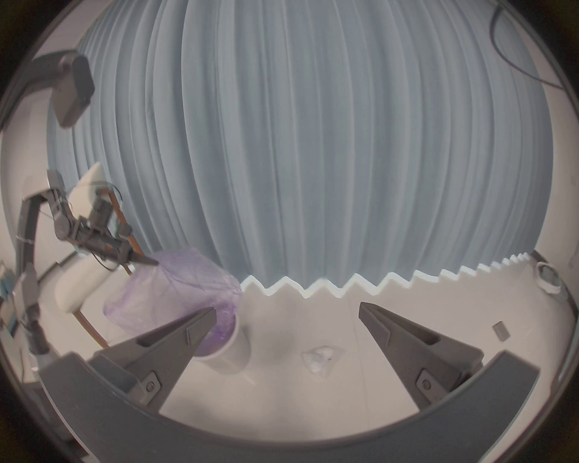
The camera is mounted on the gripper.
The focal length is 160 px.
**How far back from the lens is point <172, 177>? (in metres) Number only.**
0.580

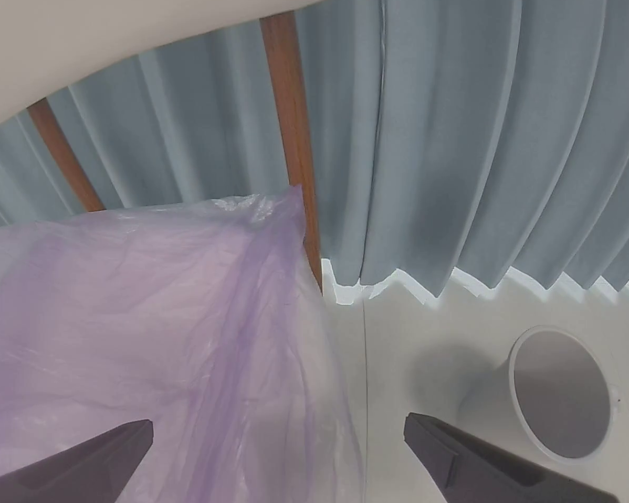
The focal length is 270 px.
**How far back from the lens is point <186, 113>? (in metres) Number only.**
0.441

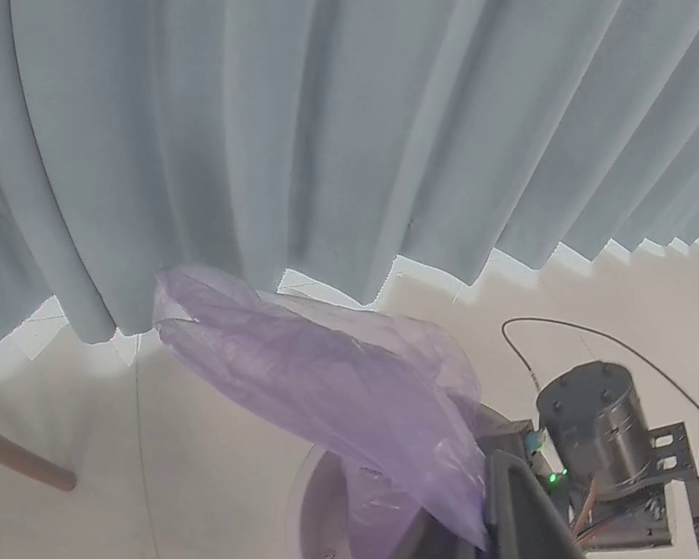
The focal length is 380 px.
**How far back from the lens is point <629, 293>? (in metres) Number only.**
0.777

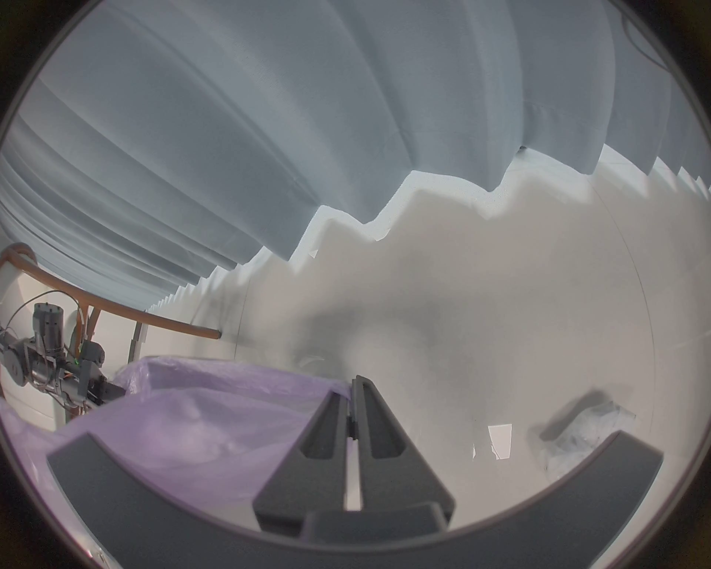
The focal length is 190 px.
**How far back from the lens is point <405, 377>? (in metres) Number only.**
0.234

